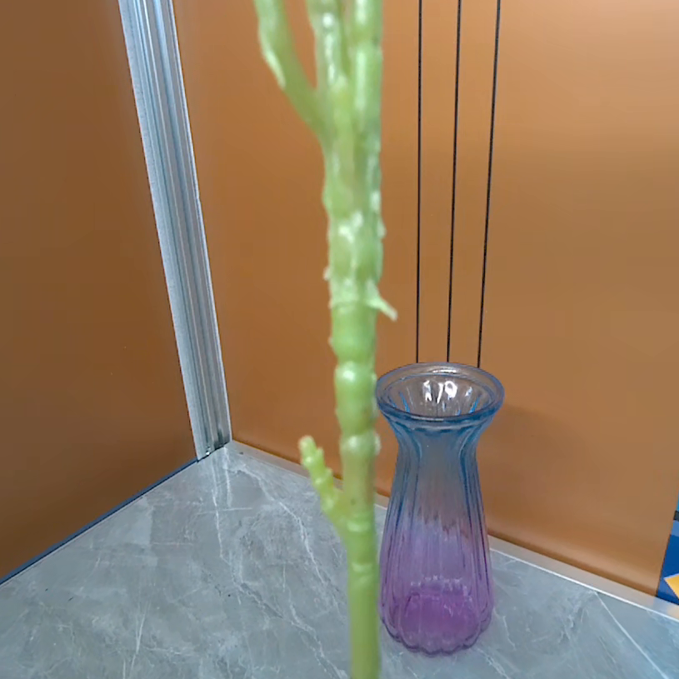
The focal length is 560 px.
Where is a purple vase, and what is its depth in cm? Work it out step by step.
Position in the image: (422, 581)
Edge pixels: (440, 363), (440, 654)
Size in the image = 654 - 363 = 291 px
Real size: about 23.3 cm
Depth = focal length * real size / size in the image = 560 * 23.3 / 291 = 44.8 cm
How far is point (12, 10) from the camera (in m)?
0.548
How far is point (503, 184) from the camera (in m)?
0.510
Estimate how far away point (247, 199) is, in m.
0.685
